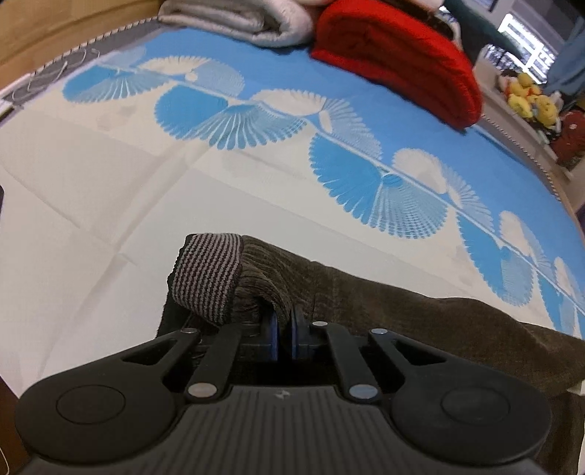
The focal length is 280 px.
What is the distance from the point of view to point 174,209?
0.959 ft

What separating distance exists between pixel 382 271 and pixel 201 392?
30.1cm

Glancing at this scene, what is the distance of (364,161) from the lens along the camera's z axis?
448 mm

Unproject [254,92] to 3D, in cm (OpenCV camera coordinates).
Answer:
(-7.4, -28.6, 48.5)

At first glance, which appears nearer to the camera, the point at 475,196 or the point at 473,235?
the point at 473,235

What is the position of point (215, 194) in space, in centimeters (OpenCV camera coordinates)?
(-9.2, -5.2, 32.0)

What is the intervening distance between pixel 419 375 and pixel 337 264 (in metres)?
0.250

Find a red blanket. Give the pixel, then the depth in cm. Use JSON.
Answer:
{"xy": [395, 53], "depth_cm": 59.9}

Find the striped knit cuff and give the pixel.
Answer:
(207, 278)

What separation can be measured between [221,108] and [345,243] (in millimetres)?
312

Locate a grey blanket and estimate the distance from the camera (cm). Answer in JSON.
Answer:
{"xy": [237, 20], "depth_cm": 62.3}

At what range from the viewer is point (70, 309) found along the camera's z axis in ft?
0.642

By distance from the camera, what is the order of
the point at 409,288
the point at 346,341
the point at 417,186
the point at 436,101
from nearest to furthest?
the point at 346,341, the point at 409,288, the point at 417,186, the point at 436,101

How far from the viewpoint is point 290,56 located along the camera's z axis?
0.672m

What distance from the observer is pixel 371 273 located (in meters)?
0.319

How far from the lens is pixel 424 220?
0.409m

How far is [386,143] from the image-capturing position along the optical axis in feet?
1.669

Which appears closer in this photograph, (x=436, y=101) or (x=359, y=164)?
(x=359, y=164)

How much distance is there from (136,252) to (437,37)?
2.932 ft

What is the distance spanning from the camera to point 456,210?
45.9cm
